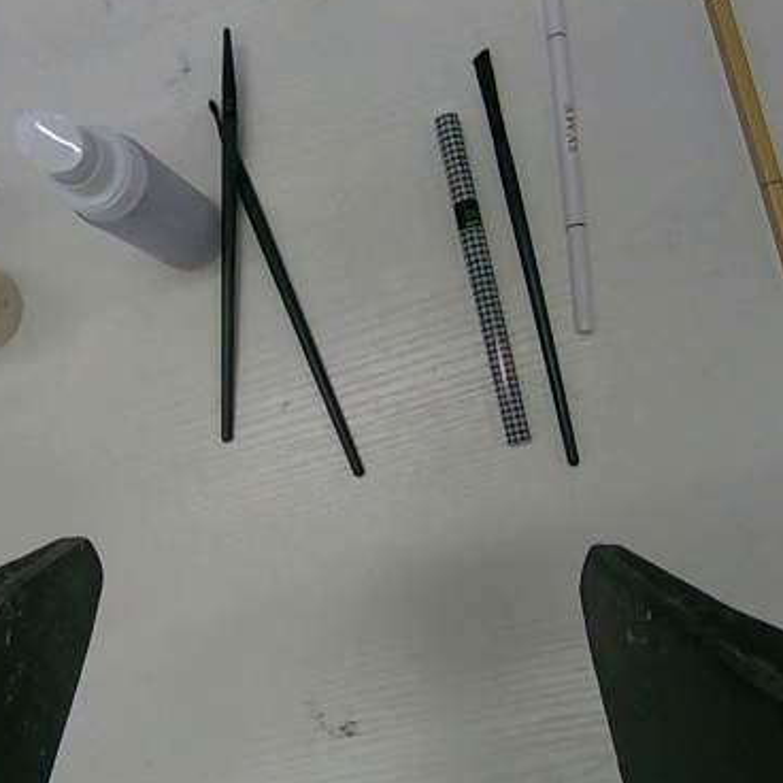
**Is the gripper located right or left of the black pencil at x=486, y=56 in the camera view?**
left

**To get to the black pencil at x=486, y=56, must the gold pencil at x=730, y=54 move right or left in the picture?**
left

